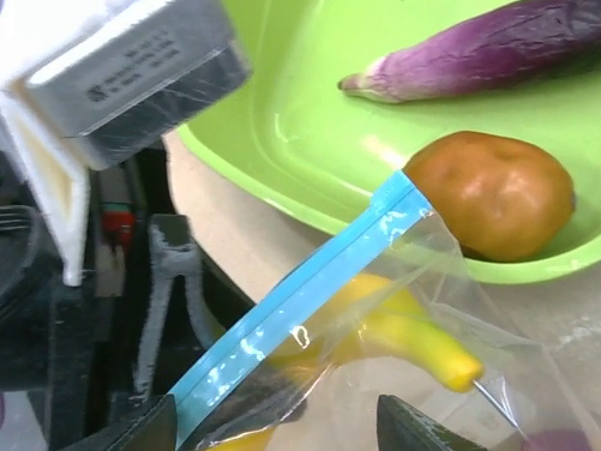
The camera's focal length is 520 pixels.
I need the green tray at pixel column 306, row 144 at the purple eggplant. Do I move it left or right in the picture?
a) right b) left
a)
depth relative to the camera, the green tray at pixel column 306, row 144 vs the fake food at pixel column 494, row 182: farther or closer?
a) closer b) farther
b)
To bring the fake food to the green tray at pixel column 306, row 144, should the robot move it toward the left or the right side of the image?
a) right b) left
b)
